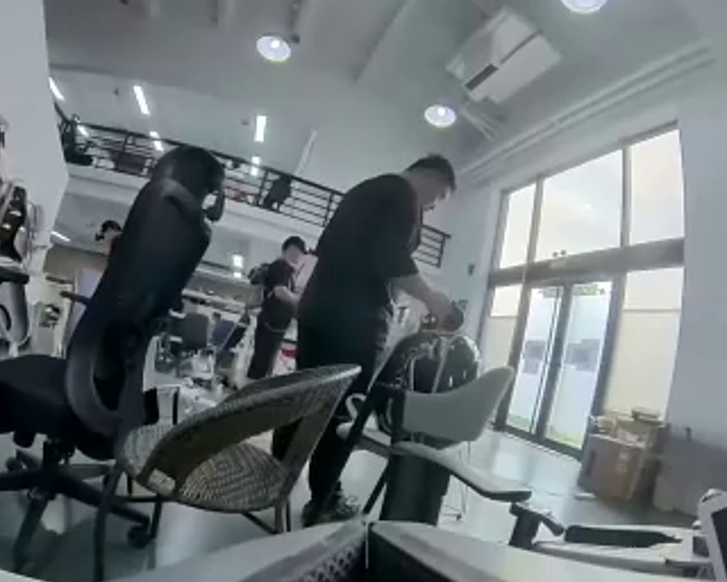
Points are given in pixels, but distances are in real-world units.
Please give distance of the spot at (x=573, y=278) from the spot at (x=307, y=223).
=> Somewhere around 13.6 ft.
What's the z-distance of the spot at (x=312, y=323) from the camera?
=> 4.1 ft, roughly.
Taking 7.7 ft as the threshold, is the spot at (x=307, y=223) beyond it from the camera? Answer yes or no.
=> Yes
